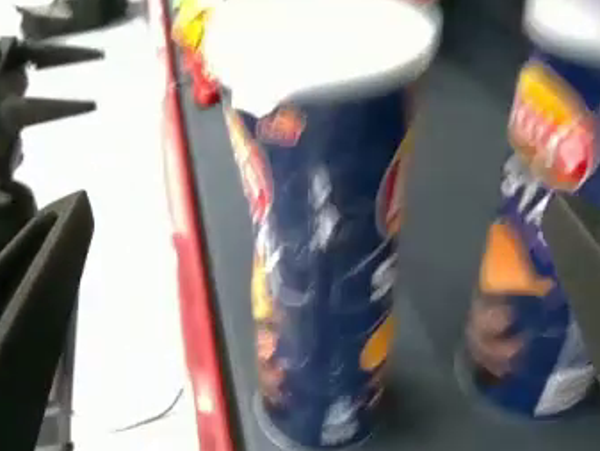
### Range to the surface at <283, 382>? Tell me briefly.
I'd estimate 25.9 cm.

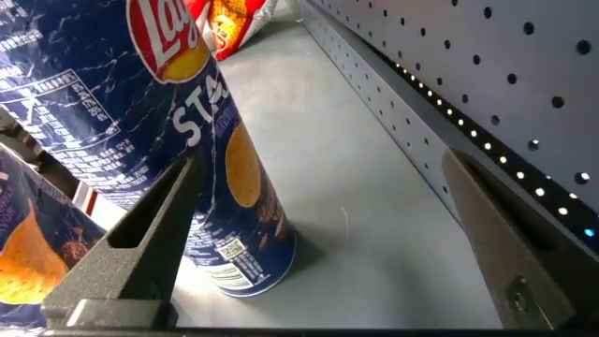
### Range to the surface at <146, 173>? Tell me briefly.
I'd estimate 11.1 cm.

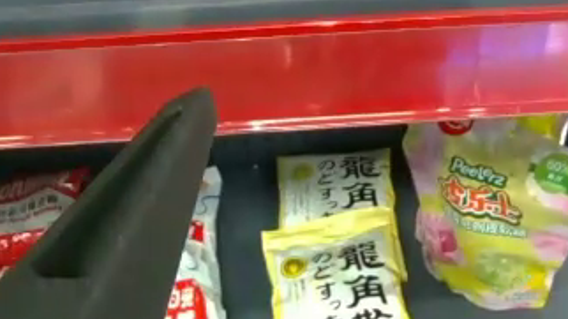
### Range to the surface at <434, 62>? Tell me briefly.
I'd estimate 22.5 cm.

